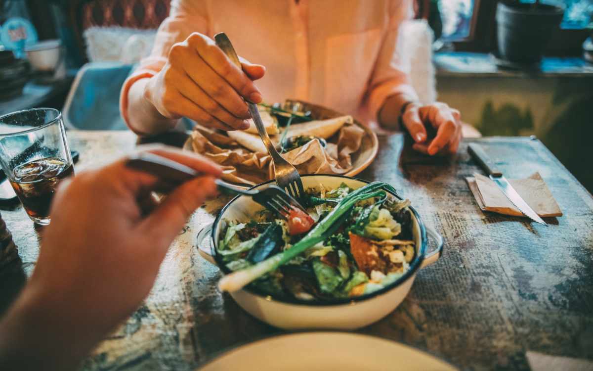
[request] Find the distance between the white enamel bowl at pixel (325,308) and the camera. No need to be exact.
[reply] Roughly 34 centimetres.
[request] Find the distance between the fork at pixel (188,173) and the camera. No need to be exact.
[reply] Roughly 33 centimetres.
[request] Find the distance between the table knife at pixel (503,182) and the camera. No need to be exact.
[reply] Roughly 57 centimetres.
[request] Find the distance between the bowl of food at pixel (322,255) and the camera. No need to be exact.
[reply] Roughly 41 centimetres.
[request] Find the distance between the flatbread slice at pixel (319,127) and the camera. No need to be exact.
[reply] Roughly 65 centimetres.
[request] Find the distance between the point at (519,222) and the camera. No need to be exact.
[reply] Roughly 51 centimetres.
